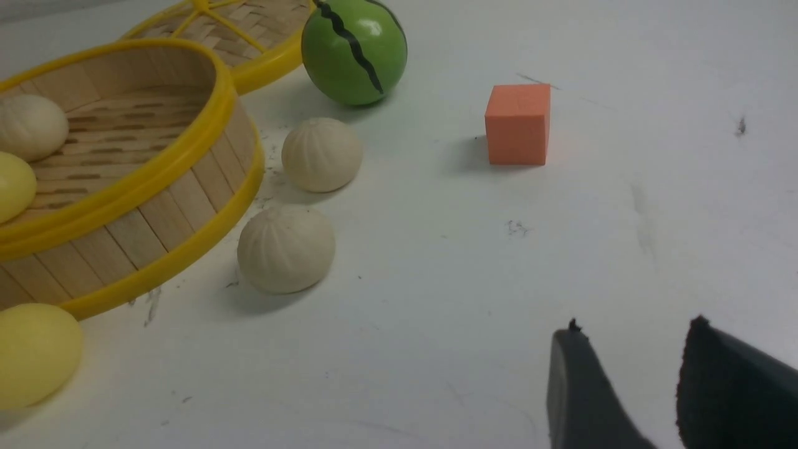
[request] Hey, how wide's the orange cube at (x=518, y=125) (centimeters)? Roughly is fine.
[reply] 4 cm
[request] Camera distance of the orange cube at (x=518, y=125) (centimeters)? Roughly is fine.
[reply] 32 cm
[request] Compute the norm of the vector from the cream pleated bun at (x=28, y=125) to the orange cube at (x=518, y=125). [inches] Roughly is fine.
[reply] 13 in
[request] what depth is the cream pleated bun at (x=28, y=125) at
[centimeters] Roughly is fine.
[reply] 39 cm
